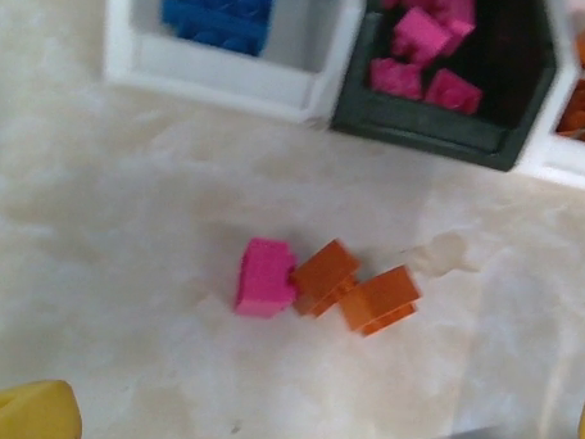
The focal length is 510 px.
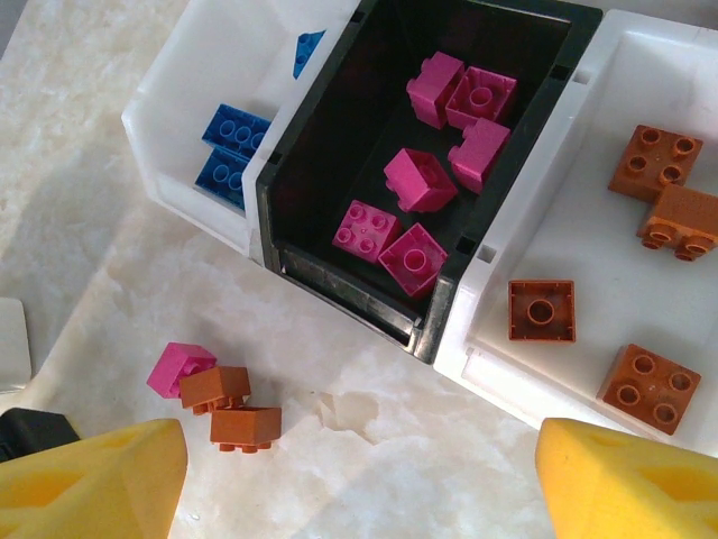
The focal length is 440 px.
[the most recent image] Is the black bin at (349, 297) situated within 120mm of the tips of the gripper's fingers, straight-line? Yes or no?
No.
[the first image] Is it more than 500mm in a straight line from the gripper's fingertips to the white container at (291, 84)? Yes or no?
No.
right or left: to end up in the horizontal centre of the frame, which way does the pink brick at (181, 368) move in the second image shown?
right
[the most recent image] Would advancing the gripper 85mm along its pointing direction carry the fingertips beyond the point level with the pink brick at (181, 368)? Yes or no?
No.
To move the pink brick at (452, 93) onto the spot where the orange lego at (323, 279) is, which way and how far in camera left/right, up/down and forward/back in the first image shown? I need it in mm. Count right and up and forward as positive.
(-83, -113, -83)
